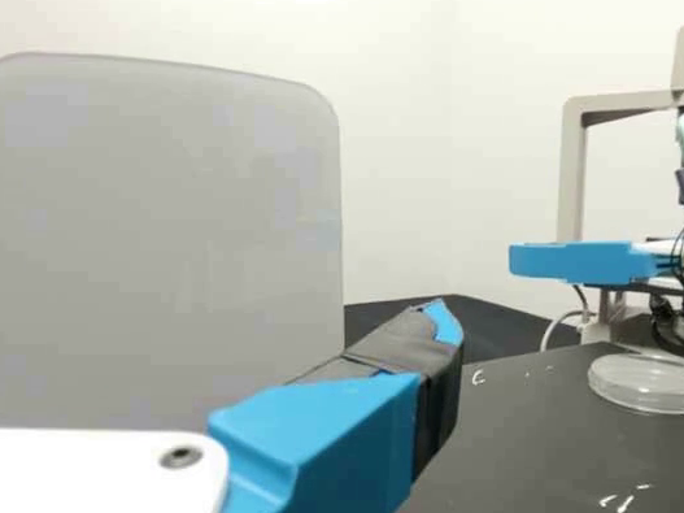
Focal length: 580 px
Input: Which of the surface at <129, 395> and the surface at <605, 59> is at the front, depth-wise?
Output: surface at <129, 395>
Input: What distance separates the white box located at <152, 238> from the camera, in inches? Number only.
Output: 15.8
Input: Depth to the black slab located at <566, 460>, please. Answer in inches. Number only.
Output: 14.7
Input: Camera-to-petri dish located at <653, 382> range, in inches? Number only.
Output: 18.2
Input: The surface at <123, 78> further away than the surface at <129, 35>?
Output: No
